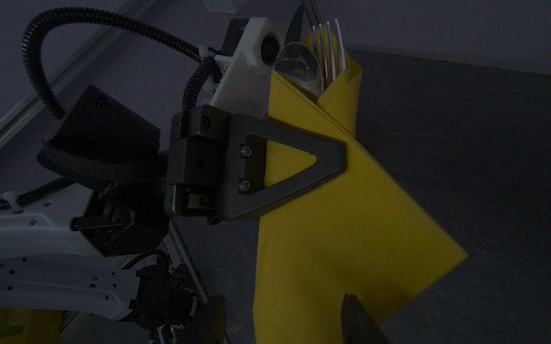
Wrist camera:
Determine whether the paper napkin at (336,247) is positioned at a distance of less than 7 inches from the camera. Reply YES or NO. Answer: YES
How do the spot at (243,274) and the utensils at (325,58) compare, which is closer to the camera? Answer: the utensils at (325,58)
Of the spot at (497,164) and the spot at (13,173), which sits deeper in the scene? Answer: the spot at (13,173)
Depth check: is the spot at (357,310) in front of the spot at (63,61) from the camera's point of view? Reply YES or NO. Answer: YES
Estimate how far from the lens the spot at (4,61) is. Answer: 17.5 inches
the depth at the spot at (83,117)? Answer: 6.7 inches
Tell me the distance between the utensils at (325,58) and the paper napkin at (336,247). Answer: 4.0 inches
